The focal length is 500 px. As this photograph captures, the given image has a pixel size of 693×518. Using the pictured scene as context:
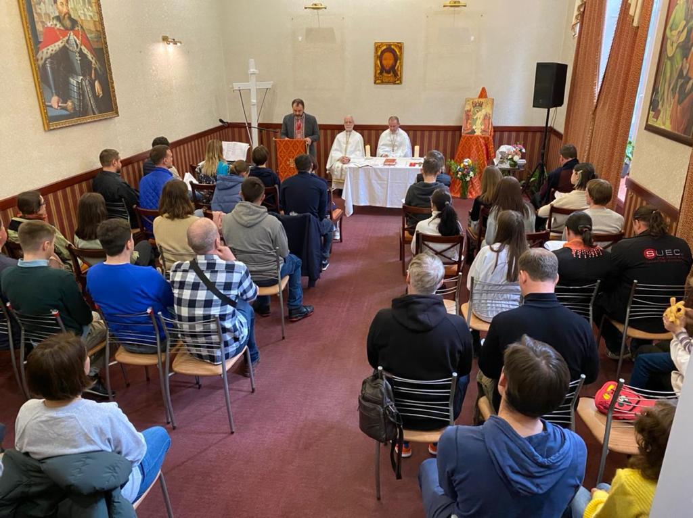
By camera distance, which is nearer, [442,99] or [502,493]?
[502,493]

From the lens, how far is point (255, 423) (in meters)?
3.11

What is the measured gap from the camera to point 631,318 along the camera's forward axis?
3199mm

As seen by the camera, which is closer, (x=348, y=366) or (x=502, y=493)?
(x=502, y=493)

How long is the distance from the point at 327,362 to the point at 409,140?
19.2 ft

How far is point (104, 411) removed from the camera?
180 cm

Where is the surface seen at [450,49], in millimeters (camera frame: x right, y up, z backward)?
(1714, 3456, -8320)

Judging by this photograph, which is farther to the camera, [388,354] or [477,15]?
[477,15]

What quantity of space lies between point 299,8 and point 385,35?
1511mm

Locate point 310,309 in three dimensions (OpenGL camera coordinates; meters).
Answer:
(-0.31, -0.45, -4.46)

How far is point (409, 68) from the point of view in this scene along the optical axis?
8.52 metres

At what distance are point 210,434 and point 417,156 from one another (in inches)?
228

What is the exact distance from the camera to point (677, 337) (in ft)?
7.90

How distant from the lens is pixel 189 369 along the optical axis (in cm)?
292

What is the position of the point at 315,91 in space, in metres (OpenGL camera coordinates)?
(-0.54, 2.95, -8.88)

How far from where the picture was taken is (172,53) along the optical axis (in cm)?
702

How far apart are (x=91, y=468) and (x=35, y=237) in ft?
5.67

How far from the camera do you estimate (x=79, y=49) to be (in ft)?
16.6

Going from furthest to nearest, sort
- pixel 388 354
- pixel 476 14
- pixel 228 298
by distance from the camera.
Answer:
pixel 476 14, pixel 228 298, pixel 388 354

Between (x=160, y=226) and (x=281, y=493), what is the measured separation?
219 centimetres

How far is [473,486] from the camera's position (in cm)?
153

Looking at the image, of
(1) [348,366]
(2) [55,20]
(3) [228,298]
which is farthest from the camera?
(2) [55,20]

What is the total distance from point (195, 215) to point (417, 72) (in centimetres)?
544
